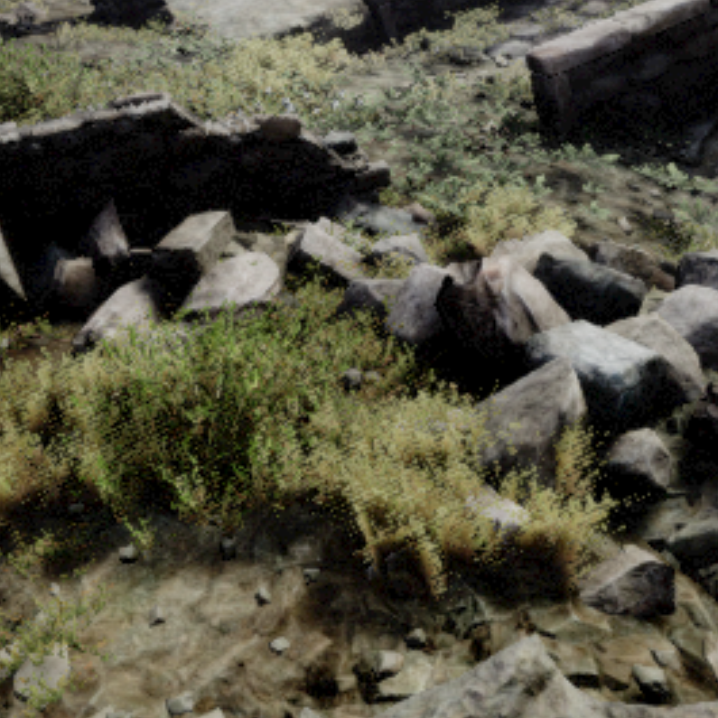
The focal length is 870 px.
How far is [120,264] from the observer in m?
4.19

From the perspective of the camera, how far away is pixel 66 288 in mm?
4160

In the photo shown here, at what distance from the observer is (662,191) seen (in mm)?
6076

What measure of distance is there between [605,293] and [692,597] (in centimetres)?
148

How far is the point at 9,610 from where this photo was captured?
252 cm

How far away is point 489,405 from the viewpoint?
3415 mm

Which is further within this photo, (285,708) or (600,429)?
(600,429)

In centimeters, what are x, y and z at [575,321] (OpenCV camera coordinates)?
(97, -19, 396)

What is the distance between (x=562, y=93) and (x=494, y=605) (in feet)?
15.3

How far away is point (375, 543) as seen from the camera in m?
2.71

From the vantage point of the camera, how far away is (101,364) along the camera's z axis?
3529mm

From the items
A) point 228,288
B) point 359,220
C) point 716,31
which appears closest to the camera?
point 228,288

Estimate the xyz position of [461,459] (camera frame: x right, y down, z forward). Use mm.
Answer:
(340, 324, 2971)

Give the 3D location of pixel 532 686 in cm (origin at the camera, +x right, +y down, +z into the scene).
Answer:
(36, 68, 191)

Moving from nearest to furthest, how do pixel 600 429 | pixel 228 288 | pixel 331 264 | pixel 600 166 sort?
pixel 600 429, pixel 228 288, pixel 331 264, pixel 600 166

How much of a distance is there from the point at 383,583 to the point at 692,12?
545 cm

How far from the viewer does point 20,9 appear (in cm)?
954

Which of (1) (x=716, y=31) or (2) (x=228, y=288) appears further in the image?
(1) (x=716, y=31)

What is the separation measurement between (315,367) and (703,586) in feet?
5.26

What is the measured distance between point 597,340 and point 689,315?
51 centimetres

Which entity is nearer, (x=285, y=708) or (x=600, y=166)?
(x=285, y=708)

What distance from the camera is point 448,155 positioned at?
5913mm

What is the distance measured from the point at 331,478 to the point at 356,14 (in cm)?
721
